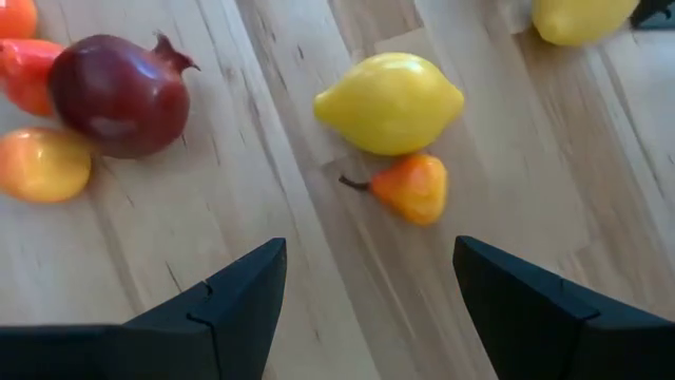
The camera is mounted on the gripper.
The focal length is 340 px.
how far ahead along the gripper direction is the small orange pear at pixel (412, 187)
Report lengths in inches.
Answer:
approx. 1.7 inches
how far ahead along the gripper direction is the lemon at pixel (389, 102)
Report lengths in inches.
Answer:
approx. 1.9 inches
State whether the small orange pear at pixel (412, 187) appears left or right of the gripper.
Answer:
right
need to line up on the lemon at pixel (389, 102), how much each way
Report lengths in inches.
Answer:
0.3 inches to the right, then 1.6 inches up
